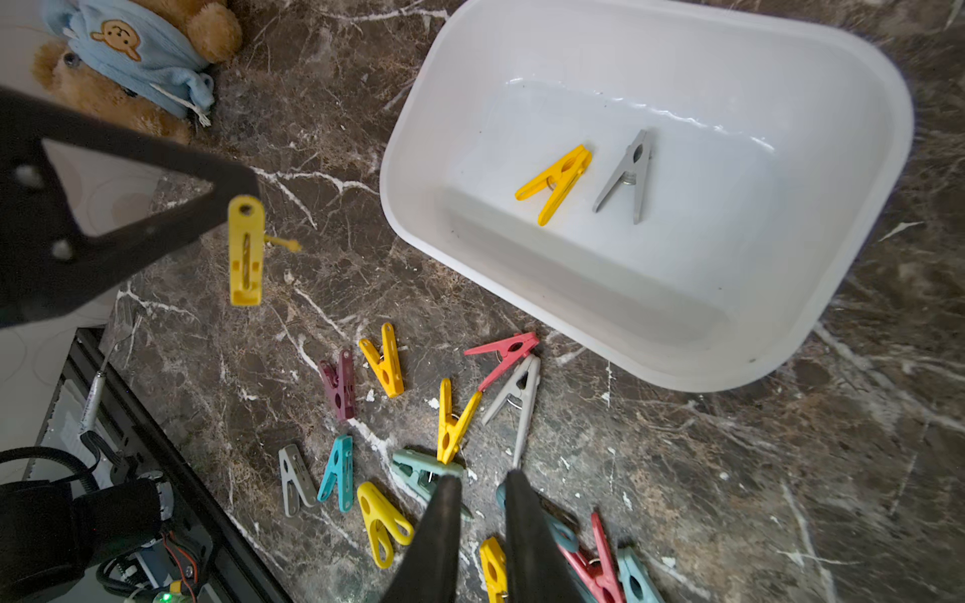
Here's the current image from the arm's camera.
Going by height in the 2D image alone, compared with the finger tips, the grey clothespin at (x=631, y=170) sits higher.
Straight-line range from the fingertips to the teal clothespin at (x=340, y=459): 0.23 m.
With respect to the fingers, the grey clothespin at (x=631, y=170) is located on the right.
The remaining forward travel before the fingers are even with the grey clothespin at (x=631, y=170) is 0.17 m.
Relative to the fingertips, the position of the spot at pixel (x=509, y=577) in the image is lower.
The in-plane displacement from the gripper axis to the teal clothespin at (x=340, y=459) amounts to 0.12 m to the left and 0.15 m down.
